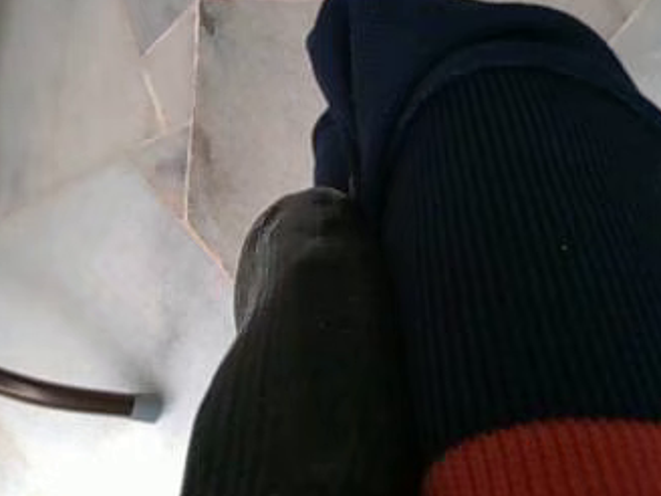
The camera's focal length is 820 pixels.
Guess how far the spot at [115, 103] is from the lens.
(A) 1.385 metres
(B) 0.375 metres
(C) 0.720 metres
C
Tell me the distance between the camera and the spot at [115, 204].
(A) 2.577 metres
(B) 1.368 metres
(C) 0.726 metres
C
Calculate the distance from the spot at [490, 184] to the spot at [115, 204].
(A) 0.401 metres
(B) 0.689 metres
B
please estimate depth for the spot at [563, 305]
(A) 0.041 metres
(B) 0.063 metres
B
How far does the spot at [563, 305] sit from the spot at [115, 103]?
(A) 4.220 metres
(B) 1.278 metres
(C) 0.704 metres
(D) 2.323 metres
C
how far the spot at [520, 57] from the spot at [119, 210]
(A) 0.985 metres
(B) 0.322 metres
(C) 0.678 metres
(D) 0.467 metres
C
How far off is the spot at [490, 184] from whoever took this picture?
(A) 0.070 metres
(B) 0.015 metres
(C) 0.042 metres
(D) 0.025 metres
A
